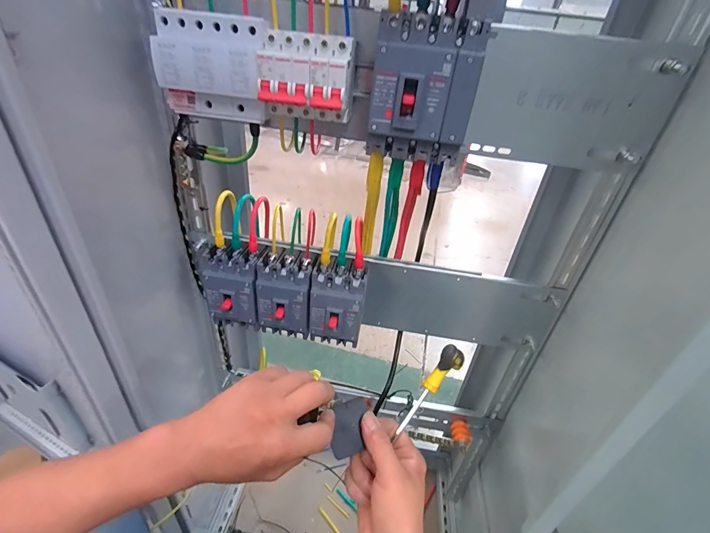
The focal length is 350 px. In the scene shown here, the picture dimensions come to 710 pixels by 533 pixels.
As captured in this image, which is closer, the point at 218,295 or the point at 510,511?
the point at 218,295

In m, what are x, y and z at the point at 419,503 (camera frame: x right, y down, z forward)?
(0.063, 0.231, 0.345)

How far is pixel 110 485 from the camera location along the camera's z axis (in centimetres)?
29.1

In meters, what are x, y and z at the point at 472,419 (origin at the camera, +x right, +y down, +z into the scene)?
(0.232, 0.301, 0.699)

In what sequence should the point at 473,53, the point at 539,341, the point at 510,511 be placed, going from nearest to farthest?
the point at 473,53
the point at 539,341
the point at 510,511

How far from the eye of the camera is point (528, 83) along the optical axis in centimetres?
38.0

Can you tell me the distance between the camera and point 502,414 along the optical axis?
0.671 m

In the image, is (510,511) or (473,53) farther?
(510,511)

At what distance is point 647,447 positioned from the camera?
0.776 metres

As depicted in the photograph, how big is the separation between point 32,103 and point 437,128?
0.420 m

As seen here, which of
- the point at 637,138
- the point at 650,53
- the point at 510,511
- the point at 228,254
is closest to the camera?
the point at 650,53

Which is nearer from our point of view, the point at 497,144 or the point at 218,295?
the point at 497,144

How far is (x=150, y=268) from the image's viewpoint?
551 millimetres

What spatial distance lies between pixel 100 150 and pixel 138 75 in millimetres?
105

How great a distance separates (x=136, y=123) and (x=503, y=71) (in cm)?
45.2

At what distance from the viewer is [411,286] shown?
54.1cm

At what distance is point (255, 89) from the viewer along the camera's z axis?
36.0 centimetres

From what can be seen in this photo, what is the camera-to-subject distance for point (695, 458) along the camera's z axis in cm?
69.8

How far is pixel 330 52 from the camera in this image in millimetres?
350

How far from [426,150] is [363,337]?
1.130 m

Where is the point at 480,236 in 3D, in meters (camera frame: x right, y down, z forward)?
(0.789, -0.189, 2.233)

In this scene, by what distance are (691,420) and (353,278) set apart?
0.795m

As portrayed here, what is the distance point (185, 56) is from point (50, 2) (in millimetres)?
119
